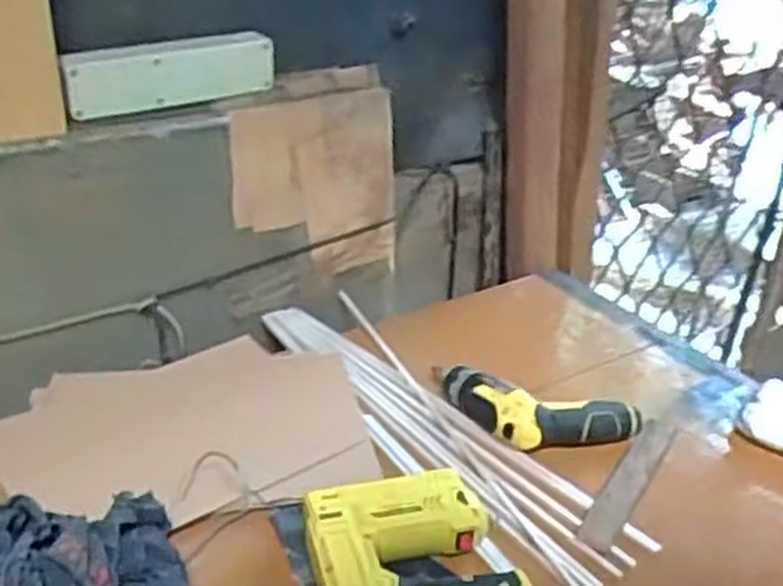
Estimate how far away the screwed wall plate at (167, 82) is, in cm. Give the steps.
Opposite edges: (64, 89), (273, 59)
True size across the line of sight ~ 21.9 cm
Size in the image = sqrt((273 - 64)**2 + (89 - 59)**2) = 211 px
Focal length ~ 870 px
Depth = focal length * true size / size in the image = 870 * 21.9 / 211 = 90.3 cm
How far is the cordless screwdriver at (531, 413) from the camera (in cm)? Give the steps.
Opposite edges: (434, 379), (641, 426)
True size across the line of sight ~ 20.9 cm
Size in the image = sqrt((641 - 434)**2 + (426 - 379)**2) = 212 px
Depth = focal length * true size / size in the image = 870 * 20.9 / 212 = 85.8 cm
